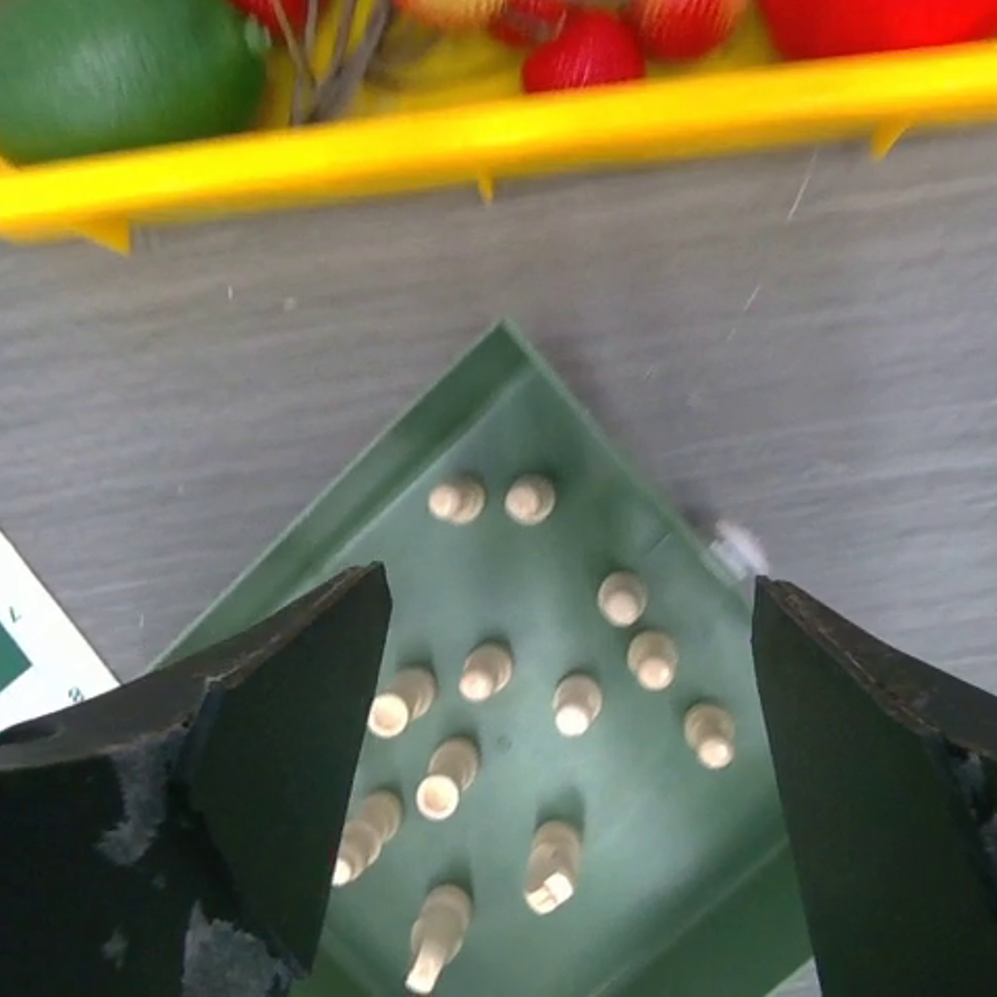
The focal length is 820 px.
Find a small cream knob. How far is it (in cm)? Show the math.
Position in the image: (441, 925)
Edge pixels: (412, 929), (459, 950)
Span in pixels = sqrt((459 - 412)^2 + (950 - 929)^2) = 51 px
True span: about 1.7 cm
Depth = focal length * true span / span in pixels = 820 * 1.7 / 51 = 27.3 cm
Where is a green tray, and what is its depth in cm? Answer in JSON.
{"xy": [686, 908], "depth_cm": 27.4}
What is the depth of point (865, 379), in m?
0.268
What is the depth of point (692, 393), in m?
0.272
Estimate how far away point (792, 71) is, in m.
0.206
